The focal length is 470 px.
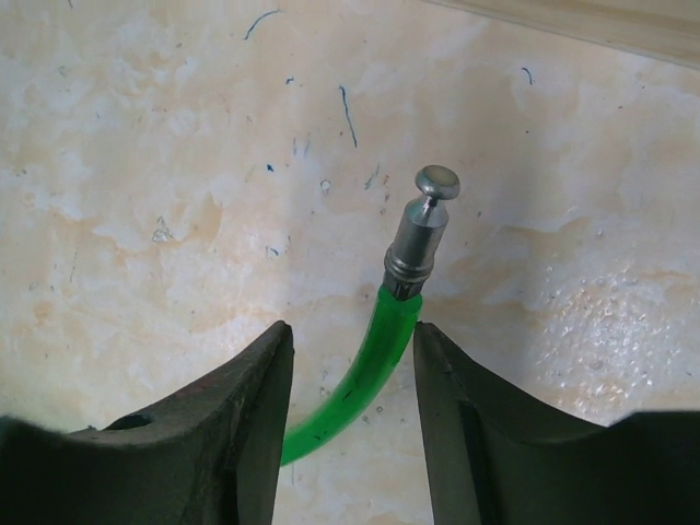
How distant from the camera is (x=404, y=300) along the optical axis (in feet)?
0.382

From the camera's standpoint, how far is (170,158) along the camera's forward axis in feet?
0.699

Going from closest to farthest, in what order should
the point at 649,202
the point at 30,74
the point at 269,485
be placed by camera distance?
1. the point at 269,485
2. the point at 649,202
3. the point at 30,74

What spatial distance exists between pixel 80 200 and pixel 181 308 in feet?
0.249

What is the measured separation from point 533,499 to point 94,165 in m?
0.237

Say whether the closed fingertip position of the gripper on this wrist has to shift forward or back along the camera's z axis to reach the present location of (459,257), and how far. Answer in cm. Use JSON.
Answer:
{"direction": "forward", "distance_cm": 2.3}

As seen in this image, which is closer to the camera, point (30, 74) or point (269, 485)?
point (269, 485)

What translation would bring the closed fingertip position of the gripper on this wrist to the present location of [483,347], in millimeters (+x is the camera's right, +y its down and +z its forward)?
(47, 10, 22)

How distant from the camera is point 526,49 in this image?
0.159 meters

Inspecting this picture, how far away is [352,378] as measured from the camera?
0.470 ft

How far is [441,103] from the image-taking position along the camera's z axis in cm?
17.0

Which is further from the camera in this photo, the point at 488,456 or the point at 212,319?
the point at 212,319

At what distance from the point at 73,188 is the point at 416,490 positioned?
20.9cm

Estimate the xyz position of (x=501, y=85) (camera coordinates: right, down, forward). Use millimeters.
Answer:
(53, -62, 163)

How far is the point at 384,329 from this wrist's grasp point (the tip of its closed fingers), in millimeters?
25

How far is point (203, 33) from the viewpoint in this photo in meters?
0.202

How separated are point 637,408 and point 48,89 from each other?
29.0 centimetres

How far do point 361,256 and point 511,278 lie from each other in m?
0.057

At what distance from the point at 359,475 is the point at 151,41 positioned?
0.207m

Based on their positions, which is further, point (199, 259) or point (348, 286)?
point (199, 259)

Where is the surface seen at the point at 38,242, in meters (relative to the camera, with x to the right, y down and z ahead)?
(-0.158, -0.010, 0.245)

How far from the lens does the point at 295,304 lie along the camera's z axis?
0.197 m

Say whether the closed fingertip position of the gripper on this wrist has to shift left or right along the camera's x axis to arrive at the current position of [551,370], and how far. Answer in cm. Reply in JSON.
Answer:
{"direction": "right", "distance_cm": 6.9}

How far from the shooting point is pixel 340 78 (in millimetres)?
183

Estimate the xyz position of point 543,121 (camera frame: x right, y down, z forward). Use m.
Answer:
(0.066, -0.048, 0.159)

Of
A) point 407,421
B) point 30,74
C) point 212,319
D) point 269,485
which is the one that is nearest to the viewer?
point 269,485

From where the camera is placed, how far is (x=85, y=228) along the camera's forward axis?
23.3 cm
